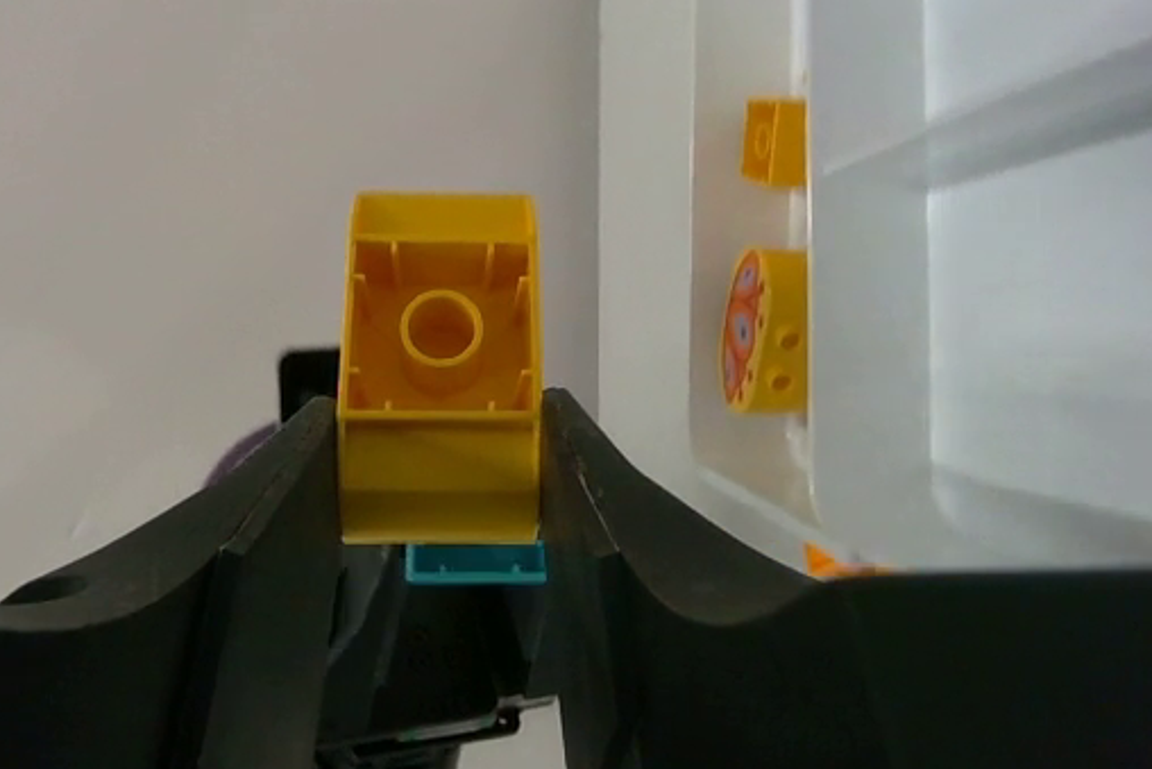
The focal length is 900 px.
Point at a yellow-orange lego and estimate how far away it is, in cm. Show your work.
Pixel: (438, 409)
Endpoints: (439, 193), (439, 541)
Apparent size = 541 - 193 = 348 px
Physical size ≈ 5.8 cm
Depth = focal length × physical size / apparent size = 900 × 5.8 / 348 = 15.0 cm
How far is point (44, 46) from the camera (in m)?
0.790
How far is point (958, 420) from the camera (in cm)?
24.1
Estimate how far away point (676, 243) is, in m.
0.516
